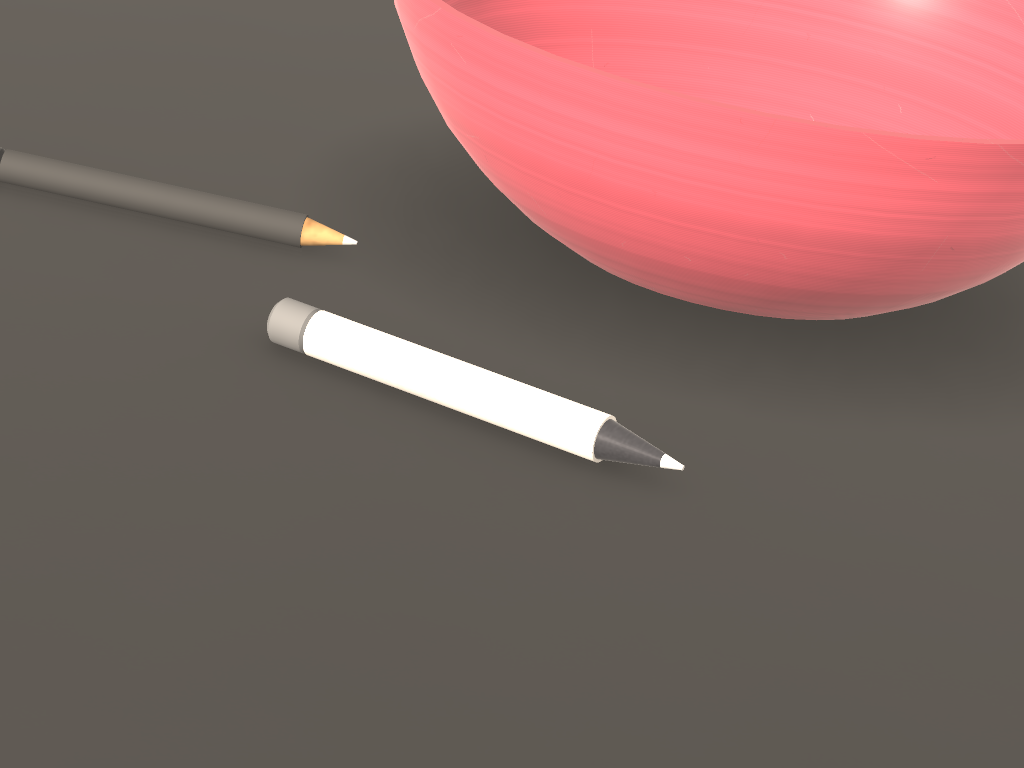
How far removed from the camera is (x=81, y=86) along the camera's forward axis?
839 mm

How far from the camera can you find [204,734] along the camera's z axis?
537mm

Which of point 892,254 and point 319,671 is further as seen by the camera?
point 892,254

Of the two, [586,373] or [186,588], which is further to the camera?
[586,373]

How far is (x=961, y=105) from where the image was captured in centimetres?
84.5

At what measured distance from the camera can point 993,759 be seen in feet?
1.89

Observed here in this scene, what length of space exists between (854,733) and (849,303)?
19.1 cm

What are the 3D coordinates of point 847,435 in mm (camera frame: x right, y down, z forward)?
(68, 10, 707)

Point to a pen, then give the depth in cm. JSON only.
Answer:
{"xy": [460, 386], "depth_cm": 67.6}

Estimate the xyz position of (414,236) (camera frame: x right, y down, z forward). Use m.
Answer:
(-0.022, -0.033, 0.777)

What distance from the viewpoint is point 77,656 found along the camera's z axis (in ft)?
1.82

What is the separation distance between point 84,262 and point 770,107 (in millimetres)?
208

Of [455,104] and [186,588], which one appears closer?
[186,588]

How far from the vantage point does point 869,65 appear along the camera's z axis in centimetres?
85.9

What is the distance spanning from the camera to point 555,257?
2.560 feet

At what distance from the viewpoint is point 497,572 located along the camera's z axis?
0.61 metres

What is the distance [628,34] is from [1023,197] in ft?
0.53

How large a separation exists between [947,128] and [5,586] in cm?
34.4
